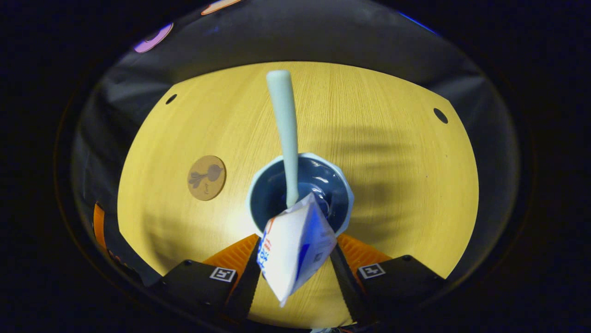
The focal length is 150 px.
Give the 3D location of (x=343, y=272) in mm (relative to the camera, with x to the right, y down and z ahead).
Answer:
(31, 76, 72)

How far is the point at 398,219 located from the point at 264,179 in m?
0.206

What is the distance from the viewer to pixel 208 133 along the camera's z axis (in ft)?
0.835

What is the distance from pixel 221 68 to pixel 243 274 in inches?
23.35

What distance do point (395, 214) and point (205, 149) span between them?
0.352 m

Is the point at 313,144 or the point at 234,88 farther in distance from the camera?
the point at 234,88

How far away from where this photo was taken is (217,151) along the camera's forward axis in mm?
238

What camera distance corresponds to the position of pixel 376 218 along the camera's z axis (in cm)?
18.0

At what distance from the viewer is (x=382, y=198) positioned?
0.189 m

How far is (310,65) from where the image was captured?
305mm

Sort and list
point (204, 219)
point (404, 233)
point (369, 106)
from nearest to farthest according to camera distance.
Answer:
1. point (404, 233)
2. point (204, 219)
3. point (369, 106)

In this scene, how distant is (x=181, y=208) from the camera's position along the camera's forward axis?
0.686 ft

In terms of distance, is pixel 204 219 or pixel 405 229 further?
pixel 204 219

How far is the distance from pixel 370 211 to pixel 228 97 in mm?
390

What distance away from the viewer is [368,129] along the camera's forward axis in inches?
8.93

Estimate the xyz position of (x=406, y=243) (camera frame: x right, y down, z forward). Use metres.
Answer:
(0.176, 0.132, 0.158)

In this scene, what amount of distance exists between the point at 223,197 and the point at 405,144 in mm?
331

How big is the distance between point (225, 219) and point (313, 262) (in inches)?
6.86

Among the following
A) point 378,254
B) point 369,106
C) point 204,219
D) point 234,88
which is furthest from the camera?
point 234,88

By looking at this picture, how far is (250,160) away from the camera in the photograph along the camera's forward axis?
226mm

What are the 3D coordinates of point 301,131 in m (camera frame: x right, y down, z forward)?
(0.008, -0.073, 0.236)

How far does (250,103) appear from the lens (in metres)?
0.269

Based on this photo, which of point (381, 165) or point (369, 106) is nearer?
point (381, 165)
